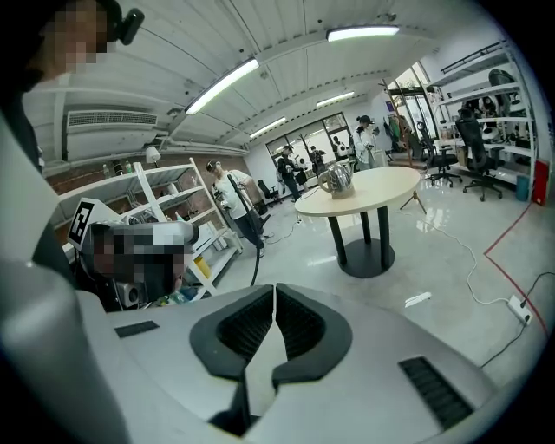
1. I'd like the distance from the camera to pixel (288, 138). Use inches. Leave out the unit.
196.6
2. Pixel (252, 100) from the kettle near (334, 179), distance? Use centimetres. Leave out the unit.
311.8
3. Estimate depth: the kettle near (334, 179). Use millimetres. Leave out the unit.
789
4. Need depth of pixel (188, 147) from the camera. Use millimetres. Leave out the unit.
2437
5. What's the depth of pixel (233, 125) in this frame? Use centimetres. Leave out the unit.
322.3
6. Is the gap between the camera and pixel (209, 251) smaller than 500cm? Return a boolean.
True
